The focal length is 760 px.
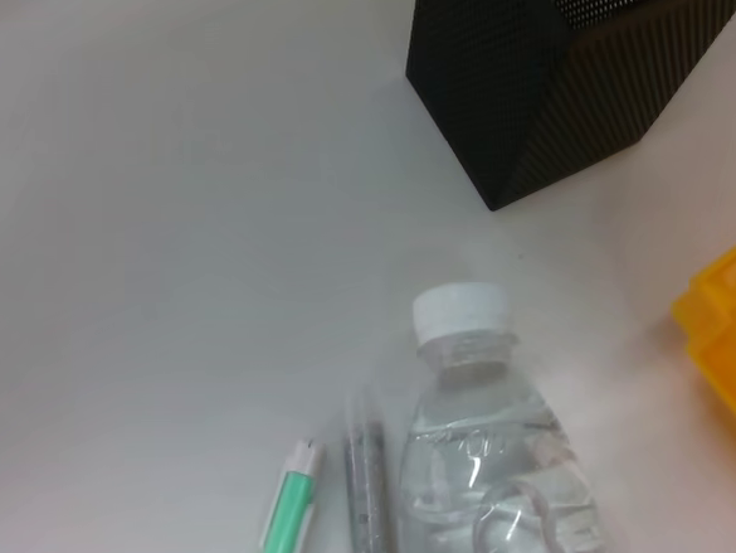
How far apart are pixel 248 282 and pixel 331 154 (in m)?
0.061

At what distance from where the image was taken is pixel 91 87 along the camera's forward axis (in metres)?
0.306

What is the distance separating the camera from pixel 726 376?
239 mm

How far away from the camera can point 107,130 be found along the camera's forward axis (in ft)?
0.982

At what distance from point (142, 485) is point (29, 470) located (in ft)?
0.123

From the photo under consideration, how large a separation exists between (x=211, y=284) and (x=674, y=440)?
17.2 centimetres

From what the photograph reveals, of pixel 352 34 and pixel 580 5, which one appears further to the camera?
pixel 352 34

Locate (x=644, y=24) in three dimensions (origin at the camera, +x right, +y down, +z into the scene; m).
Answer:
(0.075, -0.068, 0.208)

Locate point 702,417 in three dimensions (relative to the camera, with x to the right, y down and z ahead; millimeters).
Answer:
(117, 49, 267)

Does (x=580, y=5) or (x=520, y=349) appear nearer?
(x=580, y=5)

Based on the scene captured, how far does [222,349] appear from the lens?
269mm

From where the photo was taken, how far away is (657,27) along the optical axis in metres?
0.212

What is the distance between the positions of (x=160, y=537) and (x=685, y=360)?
190 mm

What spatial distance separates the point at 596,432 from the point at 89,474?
0.171 meters

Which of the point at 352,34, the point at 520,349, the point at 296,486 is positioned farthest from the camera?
the point at 352,34

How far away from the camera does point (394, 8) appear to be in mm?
324

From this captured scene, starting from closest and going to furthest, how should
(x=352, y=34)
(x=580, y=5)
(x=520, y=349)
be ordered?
(x=580, y=5) → (x=520, y=349) → (x=352, y=34)

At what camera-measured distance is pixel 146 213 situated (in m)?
0.287

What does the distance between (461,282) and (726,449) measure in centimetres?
10.7

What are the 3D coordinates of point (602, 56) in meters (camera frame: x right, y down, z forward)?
(0.065, -0.061, 0.213)

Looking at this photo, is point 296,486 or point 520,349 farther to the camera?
point 520,349

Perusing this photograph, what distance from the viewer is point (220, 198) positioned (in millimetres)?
290

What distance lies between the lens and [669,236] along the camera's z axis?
29.1cm
